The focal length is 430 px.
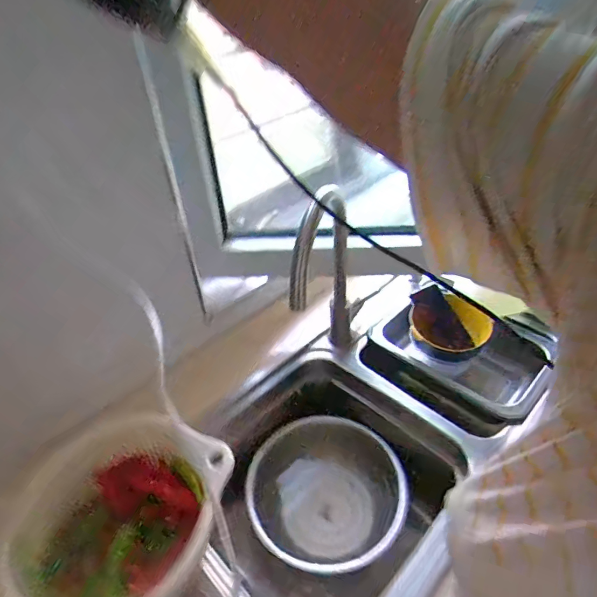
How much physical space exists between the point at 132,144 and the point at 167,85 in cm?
9.5

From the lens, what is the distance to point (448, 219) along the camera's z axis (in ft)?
0.843

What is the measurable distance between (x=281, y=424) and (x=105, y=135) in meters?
0.567

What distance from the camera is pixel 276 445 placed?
2.647 feet

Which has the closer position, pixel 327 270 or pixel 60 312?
pixel 60 312

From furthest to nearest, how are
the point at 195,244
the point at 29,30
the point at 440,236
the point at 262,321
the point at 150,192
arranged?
the point at 262,321 > the point at 195,244 > the point at 150,192 > the point at 29,30 > the point at 440,236

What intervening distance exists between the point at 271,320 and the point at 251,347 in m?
0.065

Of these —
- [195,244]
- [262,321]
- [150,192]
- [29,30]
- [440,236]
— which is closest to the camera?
[440,236]

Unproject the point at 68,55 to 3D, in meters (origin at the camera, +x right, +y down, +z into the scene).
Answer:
(-0.277, -0.292, 0.519)

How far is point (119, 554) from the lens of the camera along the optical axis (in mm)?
515

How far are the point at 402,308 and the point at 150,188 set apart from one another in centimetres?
52.0

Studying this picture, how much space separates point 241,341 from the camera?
2.705 feet

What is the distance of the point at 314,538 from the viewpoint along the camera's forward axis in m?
0.738

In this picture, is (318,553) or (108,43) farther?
(318,553)

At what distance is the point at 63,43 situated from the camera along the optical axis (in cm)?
51.0

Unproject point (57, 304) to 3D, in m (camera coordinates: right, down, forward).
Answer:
(-0.318, 0.008, 0.567)

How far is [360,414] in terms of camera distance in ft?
2.652

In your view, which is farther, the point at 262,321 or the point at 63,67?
the point at 262,321

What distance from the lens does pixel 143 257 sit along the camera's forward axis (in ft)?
2.378

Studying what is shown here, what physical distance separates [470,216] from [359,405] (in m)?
0.615

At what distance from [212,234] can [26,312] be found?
313 millimetres

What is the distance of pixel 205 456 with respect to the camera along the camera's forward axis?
54.8cm

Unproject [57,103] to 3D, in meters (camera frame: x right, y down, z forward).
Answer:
(-0.311, -0.252, 0.556)
